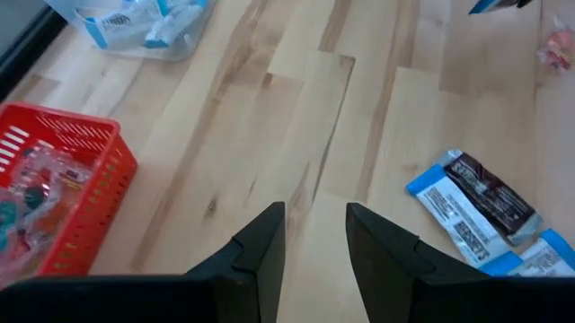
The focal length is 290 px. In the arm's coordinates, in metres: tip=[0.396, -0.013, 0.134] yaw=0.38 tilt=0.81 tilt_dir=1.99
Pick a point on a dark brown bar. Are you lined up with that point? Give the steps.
Dark brown bar: at (493, 195)
Spot straight below the gripper: (311, 263)
Offset right in the picture ≈ 0.148 m
Offset up in the picture ≈ 0.049 m
Picture right, in the arm's axes = (cos(yaw), sin(yaw)) = (cos(0.38), sin(0.38)) = (0.929, 0.371)
Picture up, in the arm's axes = (-sin(yaw), cos(yaw)) = (-0.371, 0.929)
Move = offset right × picture right + offset up × picture up = 0.148 × (0.929, 0.371) + 0.049 × (-0.371, 0.929) = (0.119, 0.100) m
Target = tip + move = (0.396, -0.013) + (0.119, 0.100) = (0.515, 0.087) m
Length of the move = √(0.119² + 0.100²) = 0.155 m
Lined up (within 0.02 m)? 0.155 ≥ 0.02, so no
